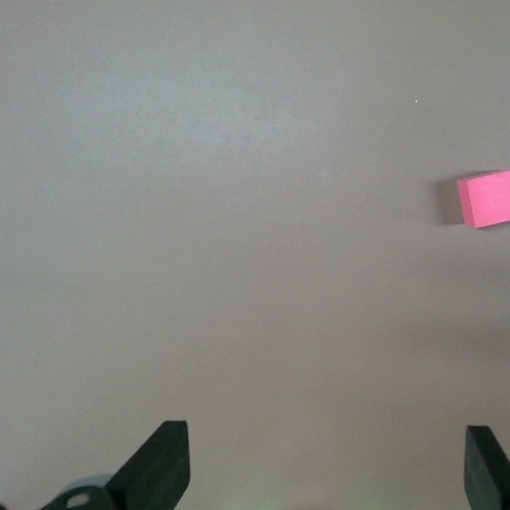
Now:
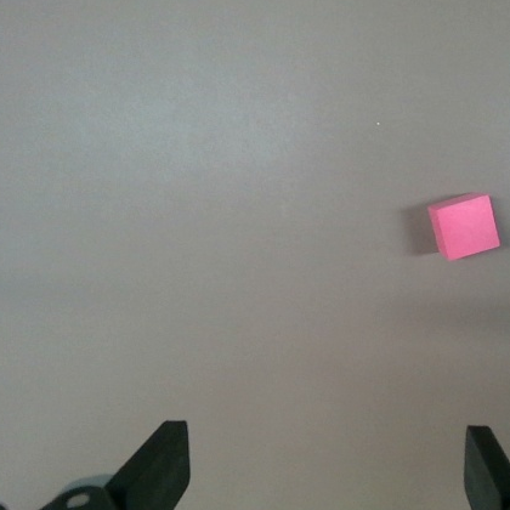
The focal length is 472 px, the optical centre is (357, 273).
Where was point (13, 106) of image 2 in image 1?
[84, 67]
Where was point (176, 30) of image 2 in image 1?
[238, 6]
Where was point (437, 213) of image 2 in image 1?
[466, 185]
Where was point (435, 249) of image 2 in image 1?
[461, 220]
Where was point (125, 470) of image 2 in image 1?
on the gripper
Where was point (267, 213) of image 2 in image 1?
[309, 178]
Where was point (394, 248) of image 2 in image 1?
[423, 217]
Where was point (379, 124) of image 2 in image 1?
[417, 102]
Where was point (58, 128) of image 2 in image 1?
[123, 89]
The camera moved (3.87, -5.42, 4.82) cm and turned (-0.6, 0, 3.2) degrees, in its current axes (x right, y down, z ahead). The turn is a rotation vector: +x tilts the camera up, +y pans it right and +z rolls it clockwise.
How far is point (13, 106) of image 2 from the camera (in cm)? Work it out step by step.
In image 1: (84, 67)
Lens distortion: small
Corrected for the turn = (84, 67) rotated by (0.6, 0, -3.2) degrees = (72, 77)
Parallax in x = 72 - 13 = 59 px
Pixels from centre = 72 - 357 = -285 px
Depth = (focal length · move right - pixels from centre · move ahead) / parallax = (472 · 3.87 - (-285) · 4.82) / 59 = (1826.64 - (-1373.7)) / 59 = 3200.34 / 59 = 54.2 cm
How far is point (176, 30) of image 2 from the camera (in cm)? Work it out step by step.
In image 1: (238, 6)
Lens distortion: small
Corrected for the turn = (238, 6) rotated by (0.6, 0, -3.2) degrees = (222, 7)
Parallax in x = 222 - 176 = 46 px
Pixels from centre = 222 - 357 = -135 px
Depth = (focal length · move right - pixels from centre · move ahead) / parallax = (472 · 3.87 - (-135) · 4.82) / 46 = (1826.64 - (-650.7)) / 46 = 2477.34 / 46 = 53.9 cm
